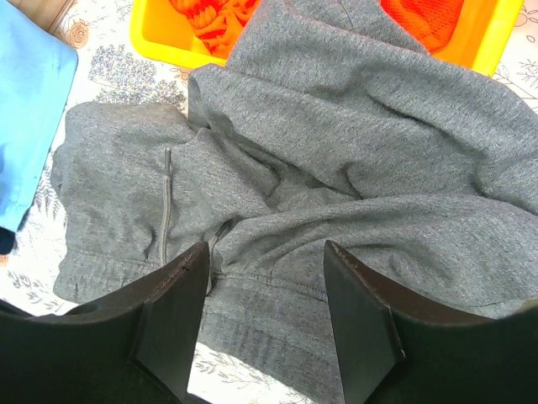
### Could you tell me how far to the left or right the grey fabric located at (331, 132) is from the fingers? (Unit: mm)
right: 36 millimeters

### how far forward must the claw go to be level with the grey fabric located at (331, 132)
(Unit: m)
0.069 meters

